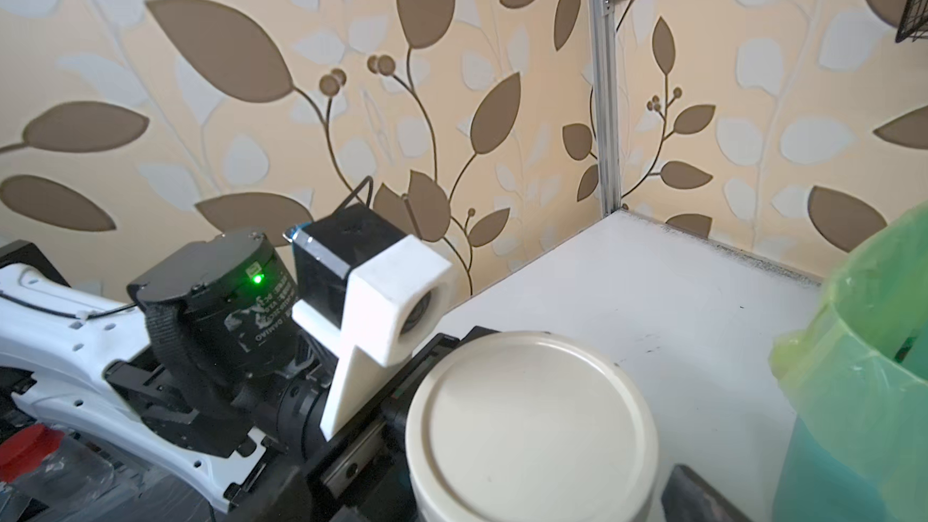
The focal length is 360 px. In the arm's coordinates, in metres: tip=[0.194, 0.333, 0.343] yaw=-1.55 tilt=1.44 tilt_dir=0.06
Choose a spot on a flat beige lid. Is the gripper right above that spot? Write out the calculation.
Flat beige lid: pixel (530, 436)
Going straight down, the gripper lands at: (491, 504)
Error right in the image ≈ 0.012 m
Error up in the image ≈ 0.019 m
Image right, in the arm's axes = (cos(yaw), sin(yaw)) = (cos(-1.55), sin(-1.55)) = (0.021, -1.000)
Image up, in the arm's axes = (-sin(yaw), cos(yaw)) = (1.000, 0.021)
Move = error right × image right + error up × image up = 0.012 × (0.021, -1.000) + 0.019 × (1.000, 0.021) = (0.019, -0.012) m
New position = tip + move = (0.194, 0.333) + (0.019, -0.012) = (0.213, 0.321) m
Length of the move = √(0.019² + (-0.012)²) = 0.022 m
Lined up (within 0.02 m)? 0.022 ≥ 0.02, so no
